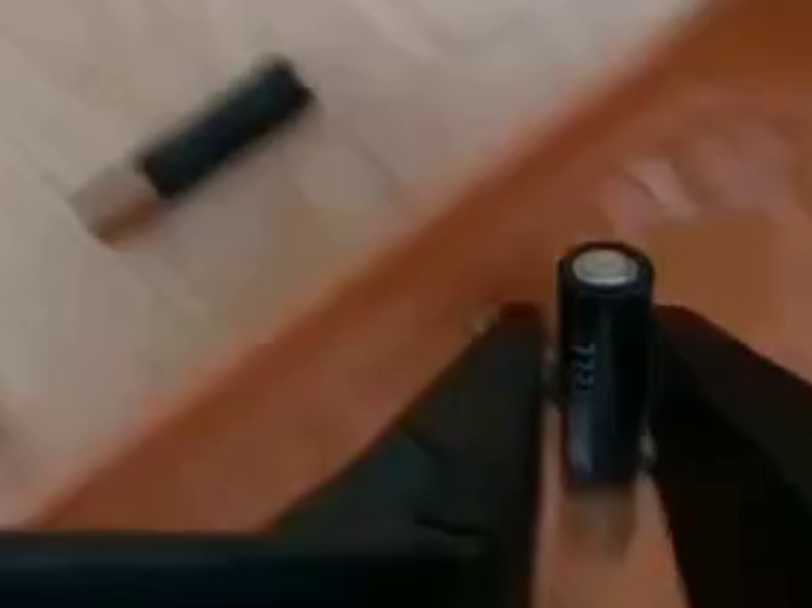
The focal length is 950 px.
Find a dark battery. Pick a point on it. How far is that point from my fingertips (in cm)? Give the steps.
Where the fingertips would meet: at (604, 336), depth ≈ 10.9 cm
Dark battery: at (600, 359), depth ≈ 9.3 cm
Ahead = object depth − fingertip depth = 9.3 − 10.9 = -1.6 cm
Right of the fingertips ≈ -0.2 cm
Down from the fingertips ≈ 0.0 cm
Distance = √(ahead² + right² + down²) = √((-1.6)² + (-0.2)² + 0.0²) = 1.6 cm
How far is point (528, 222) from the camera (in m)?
0.165
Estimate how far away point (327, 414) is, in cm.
16.5
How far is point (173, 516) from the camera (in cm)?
16.3
